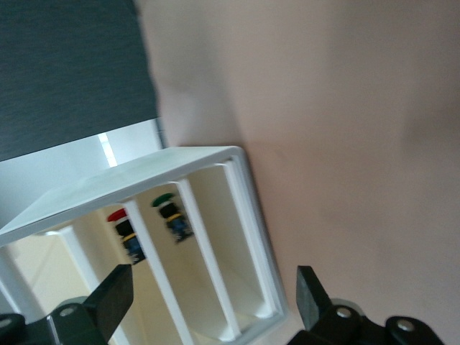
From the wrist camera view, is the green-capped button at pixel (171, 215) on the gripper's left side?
Yes.
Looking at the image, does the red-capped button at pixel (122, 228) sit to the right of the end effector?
No.
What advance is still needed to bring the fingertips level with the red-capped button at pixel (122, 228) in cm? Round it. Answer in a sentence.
Measured along the approach axis, the fingertips are short of the red-capped button at pixel (122, 228) by 21 cm.
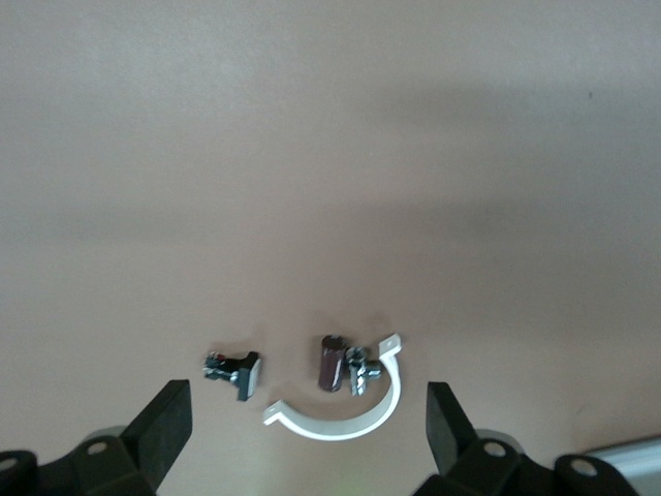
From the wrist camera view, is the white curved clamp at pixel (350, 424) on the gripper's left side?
No.
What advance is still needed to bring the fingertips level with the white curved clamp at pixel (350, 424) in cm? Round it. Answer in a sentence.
Measured along the approach axis, the fingertips are short of the white curved clamp at pixel (350, 424) by 33 cm.
